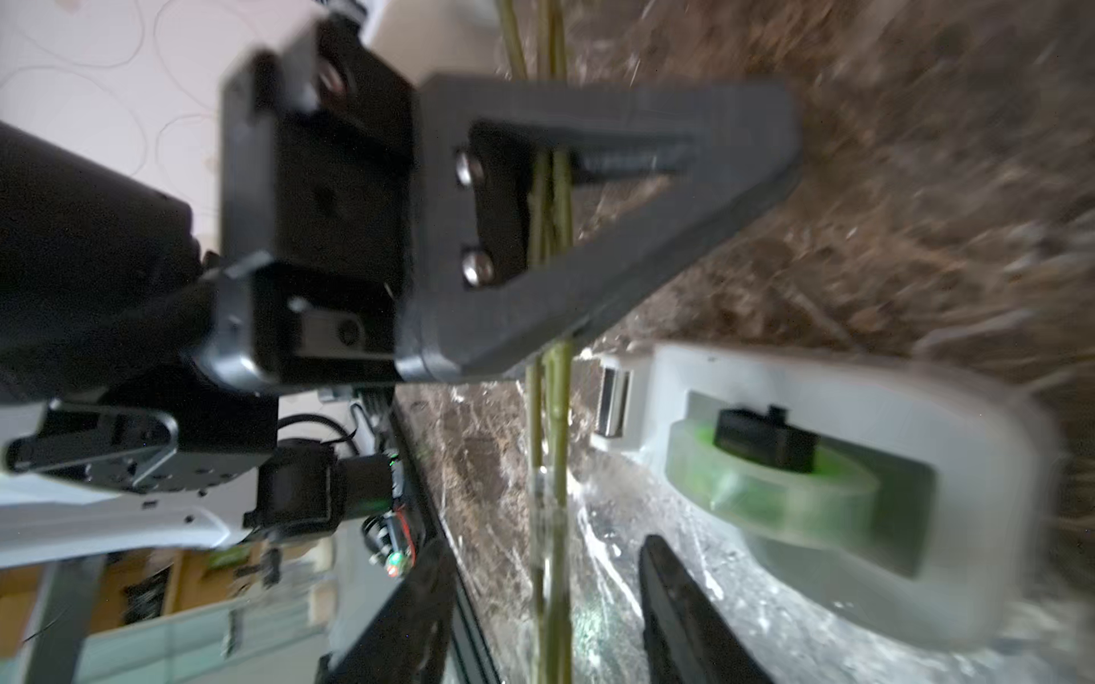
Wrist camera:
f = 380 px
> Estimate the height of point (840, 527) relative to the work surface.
Approx. 5.0 cm
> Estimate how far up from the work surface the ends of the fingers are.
Approx. 9.5 cm
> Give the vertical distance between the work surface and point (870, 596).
Approx. 4.8 cm
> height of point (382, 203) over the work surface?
Approx. 13.5 cm
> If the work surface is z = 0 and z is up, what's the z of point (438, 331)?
Approx. 12.7 cm
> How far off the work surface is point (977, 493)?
Approx. 4.8 cm
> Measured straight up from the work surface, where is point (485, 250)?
Approx. 11.8 cm
